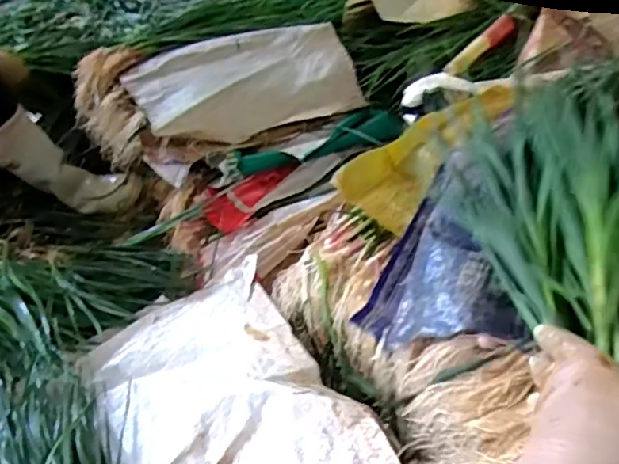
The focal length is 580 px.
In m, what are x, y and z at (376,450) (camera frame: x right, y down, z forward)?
(0.062, 0.200, 0.530)

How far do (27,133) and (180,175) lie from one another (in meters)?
0.340

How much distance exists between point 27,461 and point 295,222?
1.883 ft

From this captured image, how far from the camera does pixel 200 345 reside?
0.799 m

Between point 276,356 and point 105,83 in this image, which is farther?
point 105,83

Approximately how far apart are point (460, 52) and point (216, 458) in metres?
0.972

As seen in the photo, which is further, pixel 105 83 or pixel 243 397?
pixel 105 83

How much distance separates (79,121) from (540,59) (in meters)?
1.074

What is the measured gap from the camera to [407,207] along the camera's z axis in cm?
71.2

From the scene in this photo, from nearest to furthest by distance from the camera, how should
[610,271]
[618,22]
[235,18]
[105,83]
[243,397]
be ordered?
[610,271]
[243,397]
[618,22]
[105,83]
[235,18]

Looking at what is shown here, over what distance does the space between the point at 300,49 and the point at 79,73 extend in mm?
538

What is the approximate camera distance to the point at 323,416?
569mm

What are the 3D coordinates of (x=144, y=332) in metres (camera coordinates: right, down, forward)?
(-0.239, 0.146, 0.840)

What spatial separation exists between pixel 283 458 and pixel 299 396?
2.43 inches

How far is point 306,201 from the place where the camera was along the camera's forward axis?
1.158 meters

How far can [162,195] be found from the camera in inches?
53.74

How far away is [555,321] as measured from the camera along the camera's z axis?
42.1 cm

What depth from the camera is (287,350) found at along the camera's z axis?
703 millimetres

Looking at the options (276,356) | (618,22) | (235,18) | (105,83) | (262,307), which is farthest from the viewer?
(235,18)

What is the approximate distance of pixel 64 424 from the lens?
71.2 cm

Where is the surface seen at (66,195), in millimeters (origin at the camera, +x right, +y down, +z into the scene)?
(-564, -85, 1342)

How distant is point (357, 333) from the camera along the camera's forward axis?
693 millimetres

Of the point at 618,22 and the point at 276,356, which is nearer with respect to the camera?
the point at 276,356
